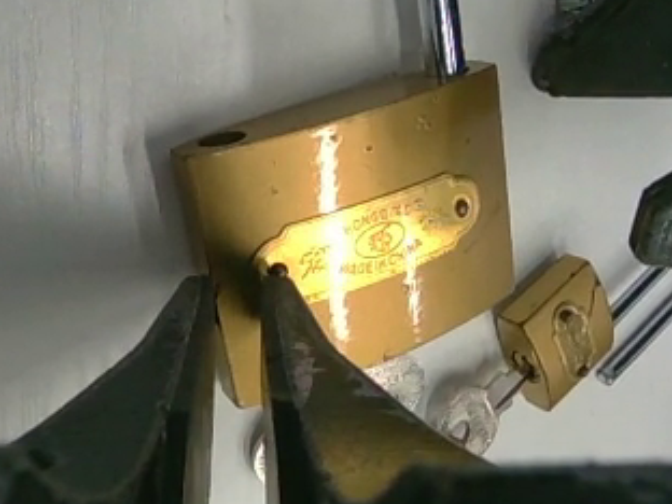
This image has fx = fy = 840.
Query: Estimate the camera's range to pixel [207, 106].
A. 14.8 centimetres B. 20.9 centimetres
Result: A.
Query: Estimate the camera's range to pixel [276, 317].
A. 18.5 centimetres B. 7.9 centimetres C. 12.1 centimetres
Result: C.
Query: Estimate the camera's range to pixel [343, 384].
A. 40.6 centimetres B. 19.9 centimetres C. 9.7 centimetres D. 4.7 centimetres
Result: C.
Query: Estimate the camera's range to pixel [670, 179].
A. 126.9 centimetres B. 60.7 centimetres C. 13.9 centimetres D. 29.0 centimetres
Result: C.
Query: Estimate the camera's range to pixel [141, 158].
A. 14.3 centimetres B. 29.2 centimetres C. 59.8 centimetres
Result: A.
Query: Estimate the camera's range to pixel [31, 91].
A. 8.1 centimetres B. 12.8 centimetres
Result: B.
